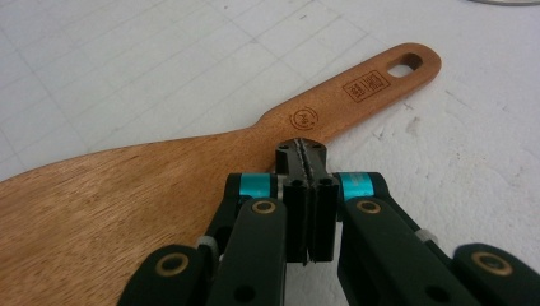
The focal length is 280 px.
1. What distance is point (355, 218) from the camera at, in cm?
6.3 centimeters
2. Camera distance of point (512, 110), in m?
0.131 meters
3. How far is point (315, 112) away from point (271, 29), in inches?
2.4 inches
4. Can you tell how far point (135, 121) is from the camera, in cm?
12.7 centimeters
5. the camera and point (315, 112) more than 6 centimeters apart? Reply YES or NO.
YES
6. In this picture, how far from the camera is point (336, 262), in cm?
10.1 centimeters
